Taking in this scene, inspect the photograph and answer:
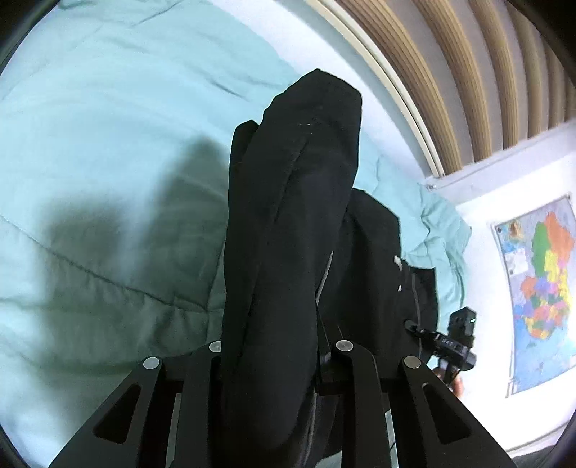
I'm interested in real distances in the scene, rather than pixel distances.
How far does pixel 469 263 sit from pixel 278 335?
1.23 metres

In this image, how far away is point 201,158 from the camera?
217 mm

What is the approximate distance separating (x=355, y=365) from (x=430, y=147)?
988mm

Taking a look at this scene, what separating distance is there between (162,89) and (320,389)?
31.4 centimetres

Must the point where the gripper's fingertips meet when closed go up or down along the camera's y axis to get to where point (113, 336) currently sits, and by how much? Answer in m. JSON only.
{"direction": "down", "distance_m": 0.029}

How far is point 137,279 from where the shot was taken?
13.4 centimetres

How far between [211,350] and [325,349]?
0.04 m

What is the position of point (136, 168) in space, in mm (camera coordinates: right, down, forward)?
(-132, -67, 156)

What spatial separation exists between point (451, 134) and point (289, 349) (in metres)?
1.00

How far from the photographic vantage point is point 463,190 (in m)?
0.80

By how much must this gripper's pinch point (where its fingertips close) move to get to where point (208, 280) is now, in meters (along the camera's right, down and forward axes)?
(-0.063, -0.005, 0.046)

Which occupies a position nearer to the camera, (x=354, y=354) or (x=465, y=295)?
(x=354, y=354)

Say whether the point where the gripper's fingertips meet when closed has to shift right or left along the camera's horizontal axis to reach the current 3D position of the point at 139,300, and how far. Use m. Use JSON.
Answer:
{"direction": "left", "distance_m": 0.104}

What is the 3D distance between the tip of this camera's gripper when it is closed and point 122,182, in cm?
16.1

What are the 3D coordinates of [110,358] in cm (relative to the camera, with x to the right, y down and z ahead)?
(-12.0, 7.8, 10.1)

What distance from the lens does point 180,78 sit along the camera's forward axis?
213 mm

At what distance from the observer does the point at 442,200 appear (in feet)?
2.69

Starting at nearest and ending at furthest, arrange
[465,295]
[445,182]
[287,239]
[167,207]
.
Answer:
[287,239]
[167,207]
[465,295]
[445,182]

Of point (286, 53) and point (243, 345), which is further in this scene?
point (286, 53)

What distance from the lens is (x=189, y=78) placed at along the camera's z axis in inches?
8.90

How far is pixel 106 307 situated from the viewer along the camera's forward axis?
0.366 feet

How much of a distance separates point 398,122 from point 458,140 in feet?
1.02

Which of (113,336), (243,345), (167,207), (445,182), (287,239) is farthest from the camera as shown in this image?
(445,182)

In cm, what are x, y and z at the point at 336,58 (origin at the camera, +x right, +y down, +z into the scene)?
(15.3, -55.1, 47.0)

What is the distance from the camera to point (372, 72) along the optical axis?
19.68 inches

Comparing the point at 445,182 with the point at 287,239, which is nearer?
the point at 287,239

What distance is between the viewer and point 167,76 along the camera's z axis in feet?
0.64
